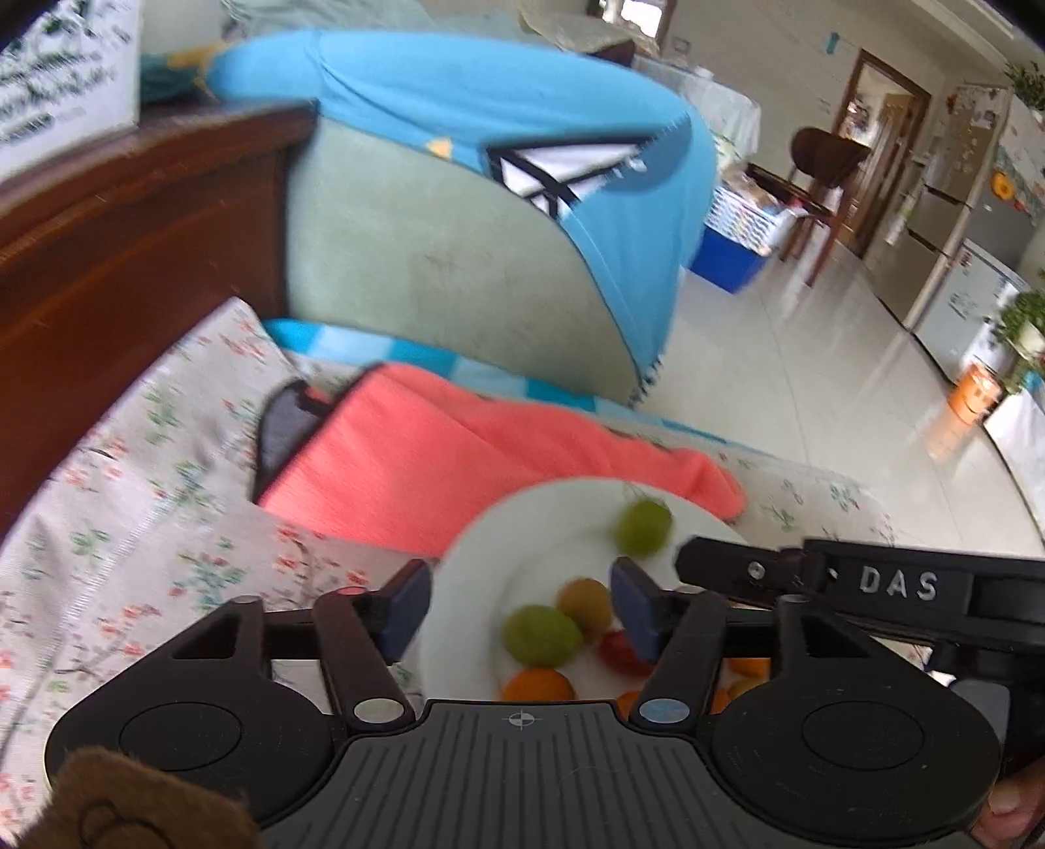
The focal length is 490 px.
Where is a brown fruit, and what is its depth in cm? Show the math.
Location: (584, 601)
Endpoints: (567, 582), (608, 628)
Size in pixels = √((608 - 567)² + (628 - 582)²) = 62 px
Actual size ≈ 2.8 cm
Depth = focal length · actual size / size in pixels = 490 · 2.8 / 62 = 22.1 cm
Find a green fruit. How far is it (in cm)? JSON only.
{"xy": [542, 633], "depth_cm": 19.4}
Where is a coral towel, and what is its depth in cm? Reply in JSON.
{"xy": [457, 470], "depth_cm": 25.4}
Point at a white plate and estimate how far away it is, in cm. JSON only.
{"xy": [496, 542], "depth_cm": 23.5}
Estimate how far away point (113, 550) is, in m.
0.186
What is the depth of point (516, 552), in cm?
23.7
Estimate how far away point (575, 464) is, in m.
0.283
